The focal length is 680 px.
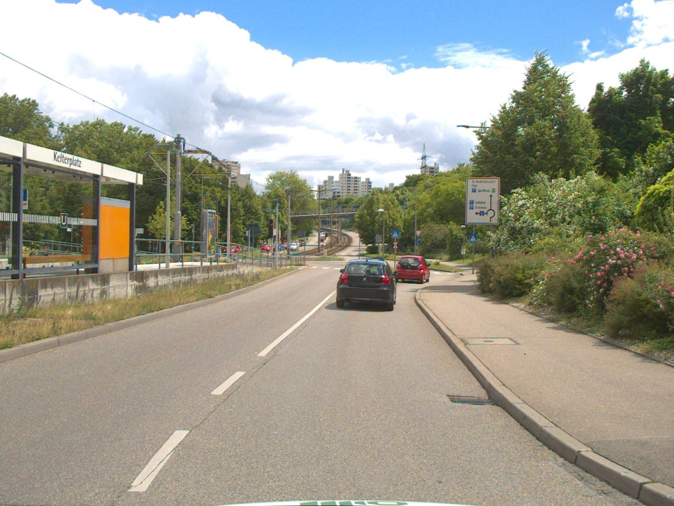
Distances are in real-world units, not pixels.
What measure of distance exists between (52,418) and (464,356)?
6820 millimetres

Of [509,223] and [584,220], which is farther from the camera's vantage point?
[509,223]

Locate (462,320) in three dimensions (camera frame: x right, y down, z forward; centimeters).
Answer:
(291, 150, 1593)

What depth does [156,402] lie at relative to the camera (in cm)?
689

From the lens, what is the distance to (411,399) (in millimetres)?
7580

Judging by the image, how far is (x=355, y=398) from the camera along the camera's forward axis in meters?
7.50

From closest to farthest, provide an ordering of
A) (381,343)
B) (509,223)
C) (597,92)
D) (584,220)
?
1. (381,343)
2. (584,220)
3. (509,223)
4. (597,92)

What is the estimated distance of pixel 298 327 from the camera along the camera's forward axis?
577 inches

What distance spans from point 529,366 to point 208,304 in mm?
11950

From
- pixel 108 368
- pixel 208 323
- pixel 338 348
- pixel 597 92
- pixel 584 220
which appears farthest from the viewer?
pixel 597 92

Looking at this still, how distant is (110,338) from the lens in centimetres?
1171

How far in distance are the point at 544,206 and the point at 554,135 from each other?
636cm

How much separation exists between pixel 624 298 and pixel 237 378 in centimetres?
738

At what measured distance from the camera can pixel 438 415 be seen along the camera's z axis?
6896 mm

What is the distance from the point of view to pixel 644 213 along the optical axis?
2266 cm

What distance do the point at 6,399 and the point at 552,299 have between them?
46.5 ft

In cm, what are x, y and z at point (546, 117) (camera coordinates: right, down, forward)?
(945, -583, 3085)

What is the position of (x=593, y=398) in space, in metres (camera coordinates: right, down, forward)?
(2.68, 1.45, 7.20)

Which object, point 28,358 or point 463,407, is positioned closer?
point 463,407

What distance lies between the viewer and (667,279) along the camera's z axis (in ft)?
34.7

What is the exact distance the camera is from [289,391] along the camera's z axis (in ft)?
25.5

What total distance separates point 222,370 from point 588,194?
70.6 ft

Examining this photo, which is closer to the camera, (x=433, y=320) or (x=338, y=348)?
(x=338, y=348)
